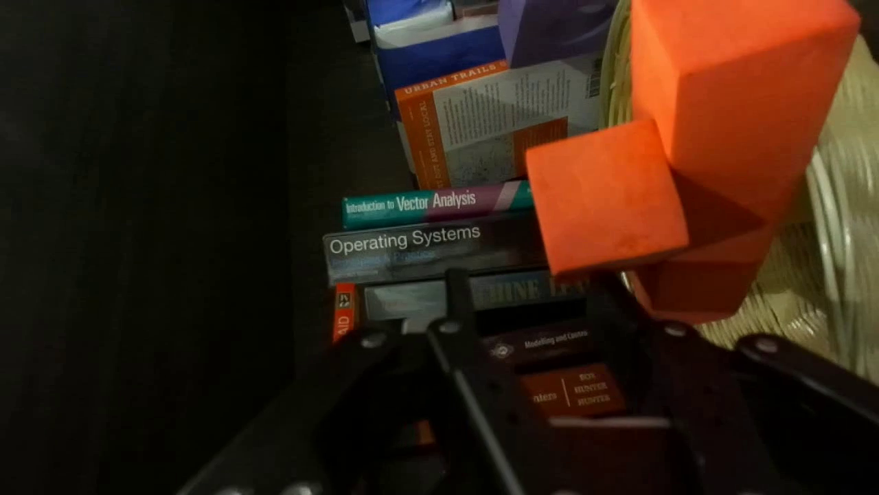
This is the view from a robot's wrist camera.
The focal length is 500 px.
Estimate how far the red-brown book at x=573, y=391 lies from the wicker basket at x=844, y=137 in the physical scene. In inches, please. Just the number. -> 7.7
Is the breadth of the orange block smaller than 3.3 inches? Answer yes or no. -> Yes.
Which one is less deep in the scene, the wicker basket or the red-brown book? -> wicker basket
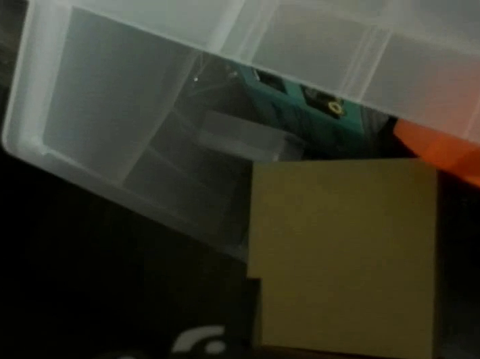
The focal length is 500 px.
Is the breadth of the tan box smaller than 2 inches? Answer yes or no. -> No.
